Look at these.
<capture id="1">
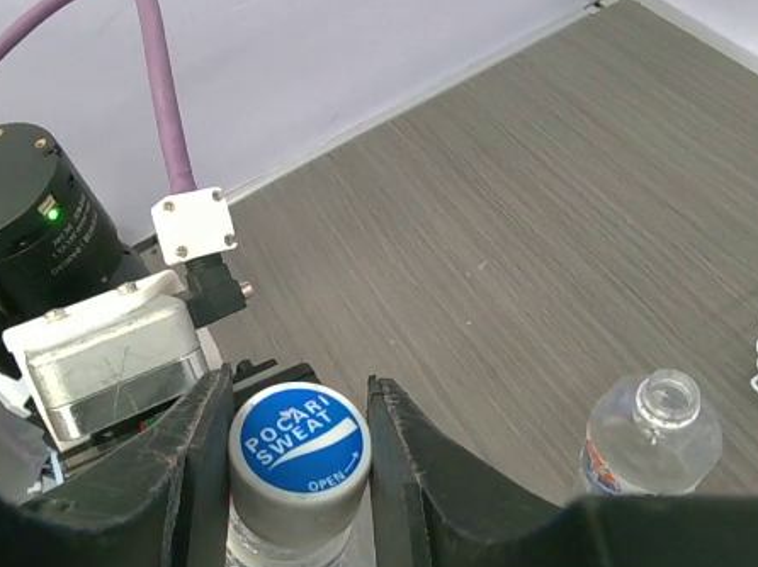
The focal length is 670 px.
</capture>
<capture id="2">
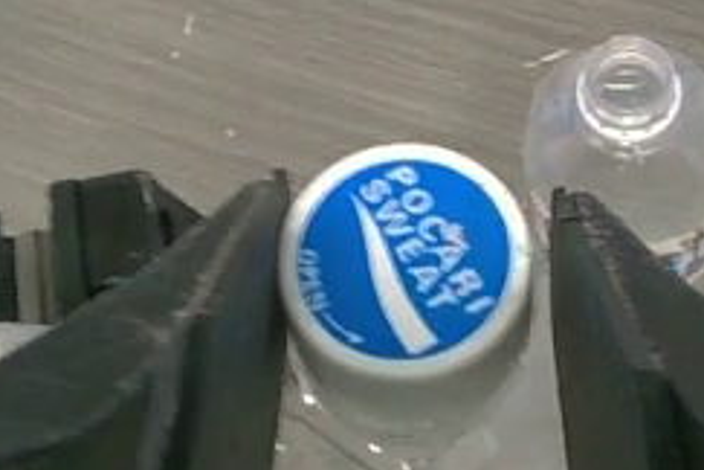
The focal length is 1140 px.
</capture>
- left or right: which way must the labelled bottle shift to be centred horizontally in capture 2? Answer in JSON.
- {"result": "left"}
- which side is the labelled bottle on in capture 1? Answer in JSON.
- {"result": "right"}
